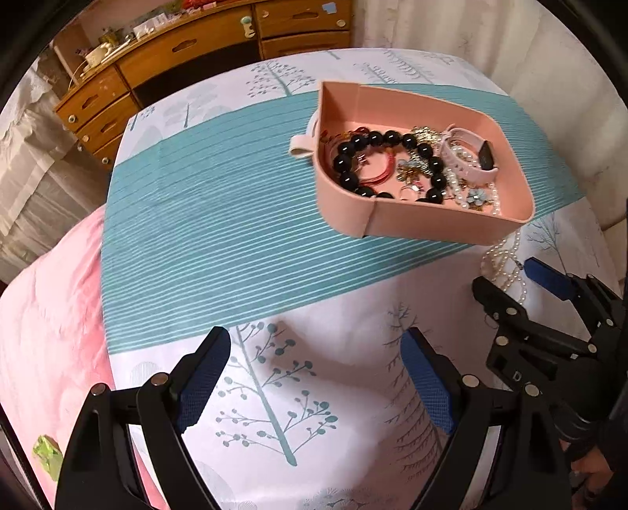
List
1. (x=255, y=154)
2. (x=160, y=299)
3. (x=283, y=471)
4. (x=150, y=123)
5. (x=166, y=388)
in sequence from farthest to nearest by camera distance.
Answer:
(x=150, y=123) → (x=255, y=154) → (x=160, y=299) → (x=283, y=471) → (x=166, y=388)

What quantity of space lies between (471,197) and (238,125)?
9.39 inches

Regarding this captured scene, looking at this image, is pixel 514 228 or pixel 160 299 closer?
pixel 514 228

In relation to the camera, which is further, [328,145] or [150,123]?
[150,123]

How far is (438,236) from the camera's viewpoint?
6.30 inches

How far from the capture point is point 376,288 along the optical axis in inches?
6.27

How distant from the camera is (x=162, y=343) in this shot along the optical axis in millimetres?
152

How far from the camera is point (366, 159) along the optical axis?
0.188 metres

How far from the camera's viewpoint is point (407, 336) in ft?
0.345

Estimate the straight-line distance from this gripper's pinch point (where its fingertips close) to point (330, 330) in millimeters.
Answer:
26

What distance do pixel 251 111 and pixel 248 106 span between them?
1.3cm

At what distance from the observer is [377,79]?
0.242 metres

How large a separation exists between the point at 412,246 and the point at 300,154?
10.9 cm

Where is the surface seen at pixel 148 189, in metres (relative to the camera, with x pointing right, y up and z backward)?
(-0.169, 0.078, -0.197)

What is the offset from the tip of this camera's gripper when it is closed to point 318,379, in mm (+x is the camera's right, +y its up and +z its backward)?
(4, -38, -12)

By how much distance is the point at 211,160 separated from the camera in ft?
0.663

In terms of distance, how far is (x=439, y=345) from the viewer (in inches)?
5.70

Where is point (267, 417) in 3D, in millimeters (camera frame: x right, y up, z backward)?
(-30, -100, -135)

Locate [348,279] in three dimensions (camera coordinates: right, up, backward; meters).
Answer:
(0.024, -0.009, -0.162)

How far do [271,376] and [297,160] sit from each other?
6.76 inches

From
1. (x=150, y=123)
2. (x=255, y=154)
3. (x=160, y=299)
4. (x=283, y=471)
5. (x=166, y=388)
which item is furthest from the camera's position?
(x=150, y=123)

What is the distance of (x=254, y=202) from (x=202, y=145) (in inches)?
4.17

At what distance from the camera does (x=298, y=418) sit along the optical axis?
5.31 inches

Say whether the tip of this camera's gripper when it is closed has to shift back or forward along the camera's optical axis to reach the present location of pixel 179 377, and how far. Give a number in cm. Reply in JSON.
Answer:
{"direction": "back", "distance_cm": 5.8}

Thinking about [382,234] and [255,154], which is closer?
[382,234]

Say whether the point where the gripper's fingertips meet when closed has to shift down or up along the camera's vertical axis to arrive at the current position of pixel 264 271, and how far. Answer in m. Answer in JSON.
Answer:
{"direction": "up", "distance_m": 0.031}

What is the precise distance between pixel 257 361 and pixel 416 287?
0.393 ft
